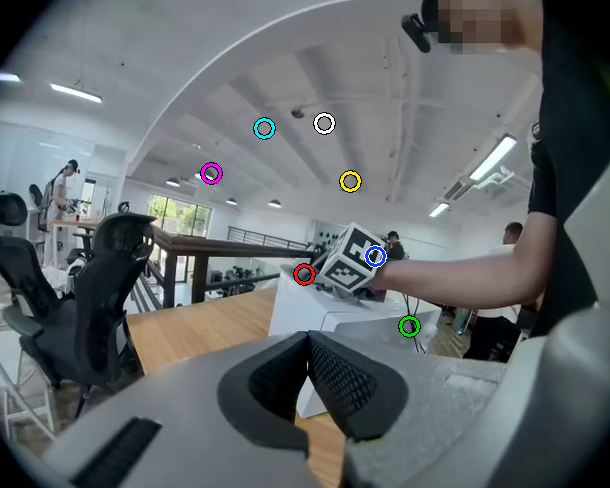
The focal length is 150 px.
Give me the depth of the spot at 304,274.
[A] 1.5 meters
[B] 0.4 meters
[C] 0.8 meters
[B] 0.4 meters
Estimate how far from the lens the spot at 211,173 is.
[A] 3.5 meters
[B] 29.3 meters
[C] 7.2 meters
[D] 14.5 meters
[A] 3.5 meters
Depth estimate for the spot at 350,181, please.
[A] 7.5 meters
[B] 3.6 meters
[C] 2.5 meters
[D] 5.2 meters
[D] 5.2 meters
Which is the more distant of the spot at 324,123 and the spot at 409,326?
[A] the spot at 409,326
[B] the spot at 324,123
[B] the spot at 324,123
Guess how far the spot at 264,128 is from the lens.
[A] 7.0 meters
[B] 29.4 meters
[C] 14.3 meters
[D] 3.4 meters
[D] 3.4 meters
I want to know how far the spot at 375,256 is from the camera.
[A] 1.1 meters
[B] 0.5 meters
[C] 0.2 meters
[C] 0.2 meters
